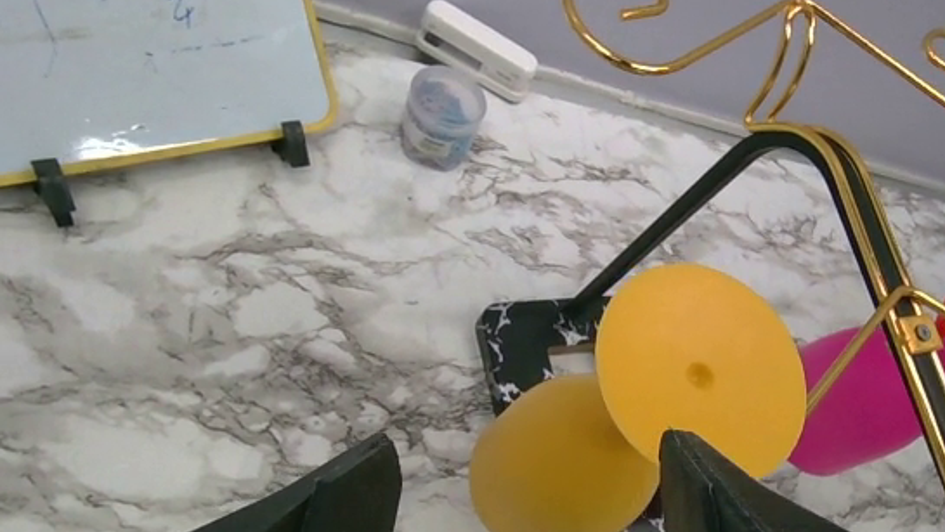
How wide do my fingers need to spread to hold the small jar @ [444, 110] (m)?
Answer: Something like 0.055 metres.
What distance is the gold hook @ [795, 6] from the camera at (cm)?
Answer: Looks like 30.6 centimetres.
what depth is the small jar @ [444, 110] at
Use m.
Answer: It's roughly 0.514 metres from the lens.
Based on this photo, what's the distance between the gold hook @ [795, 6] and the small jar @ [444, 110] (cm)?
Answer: Looks like 28.6 centimetres.
